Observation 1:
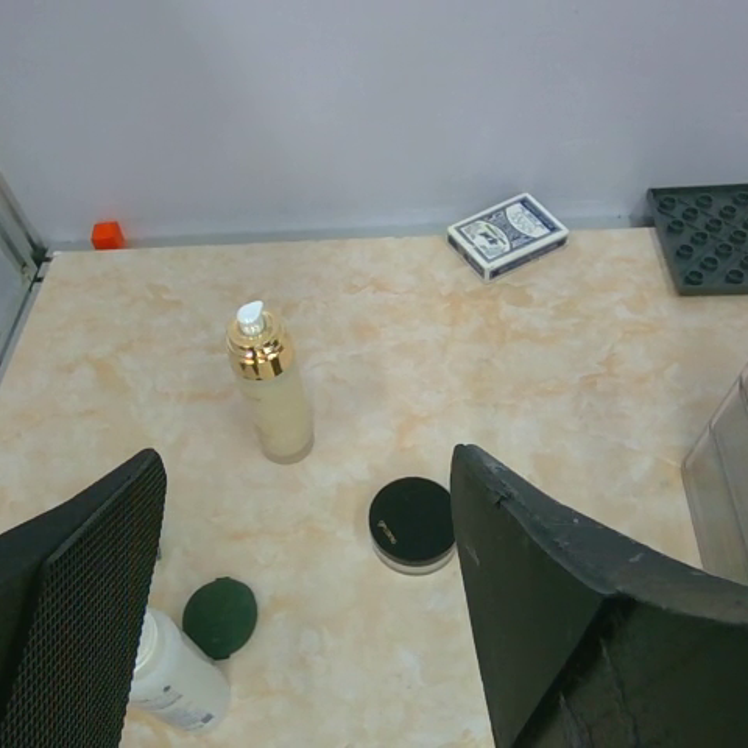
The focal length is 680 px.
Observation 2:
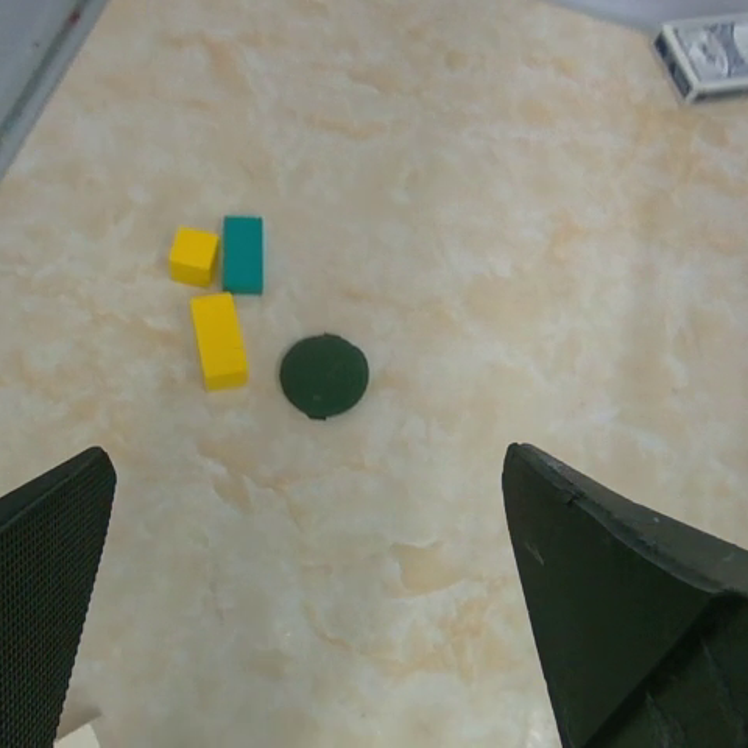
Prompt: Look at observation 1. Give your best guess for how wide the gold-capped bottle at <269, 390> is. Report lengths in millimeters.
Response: About 39 mm.

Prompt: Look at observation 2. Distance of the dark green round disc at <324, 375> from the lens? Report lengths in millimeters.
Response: About 400 mm.

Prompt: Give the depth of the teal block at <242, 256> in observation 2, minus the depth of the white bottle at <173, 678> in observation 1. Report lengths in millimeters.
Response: 82 mm.

